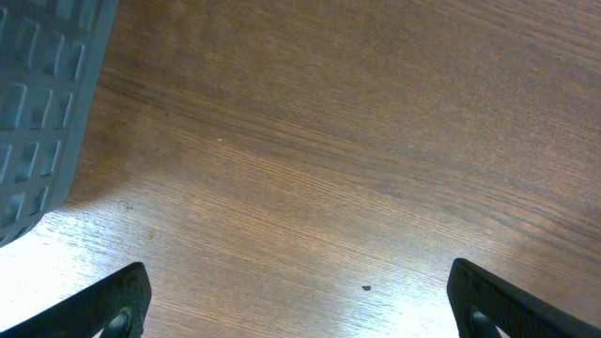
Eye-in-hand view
Query: How far does the camera sit from the point at (398, 303) (centimetres)? Roughly is fine. Just the number.
Result: 30
Query: Is the point at (120, 316) nearer the camera than the point at (137, 141) is? True or false?
Result: true
Query: Guess how far the point at (389, 164) is from the lens. Answer in centimetres. Roughly is fine. Just the number.
Result: 28
Query: What is the depth value of the point at (146, 53) (centimetres)? Roughly is fine. Just the number.
Result: 27
Query: What depth does the camera see the point at (285, 251) at (centimetres)? Roughly is fine. Just the number.
Result: 29
Query: Give the depth of the point at (419, 172) relative to the camera. Answer in centimetres. Roughly is fine. Just the number.
Result: 29
Query: how far apart the point at (146, 53) and the point at (419, 172)
Answer in centimetres. Roughly is fine. Just the number.
Result: 27
